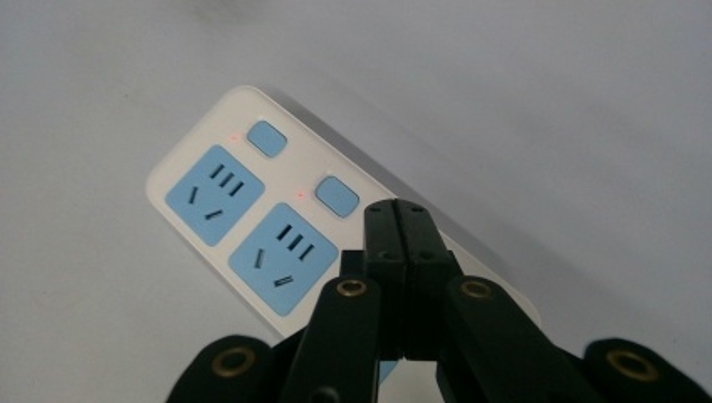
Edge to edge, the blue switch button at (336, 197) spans 1.1 cm.
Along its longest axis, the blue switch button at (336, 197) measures 1.8 cm.
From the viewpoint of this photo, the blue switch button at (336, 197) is 14.9 cm away.
